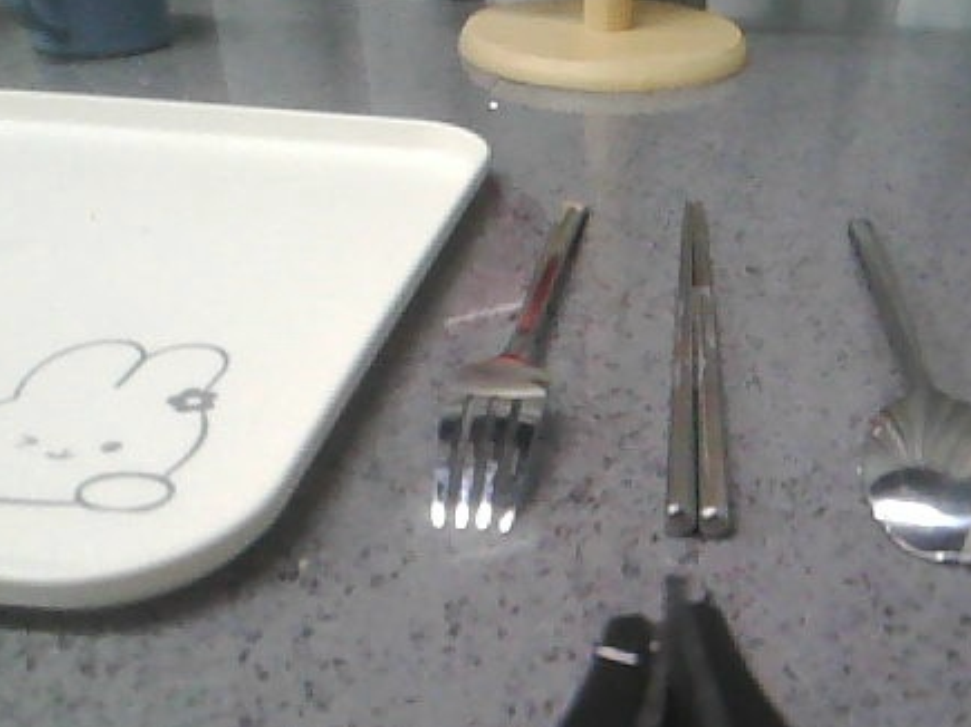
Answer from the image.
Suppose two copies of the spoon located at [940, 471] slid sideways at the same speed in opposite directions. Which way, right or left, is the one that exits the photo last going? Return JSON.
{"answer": "left"}
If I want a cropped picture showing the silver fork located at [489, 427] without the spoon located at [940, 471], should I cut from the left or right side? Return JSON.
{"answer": "right"}
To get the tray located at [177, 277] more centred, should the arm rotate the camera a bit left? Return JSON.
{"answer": "yes"}
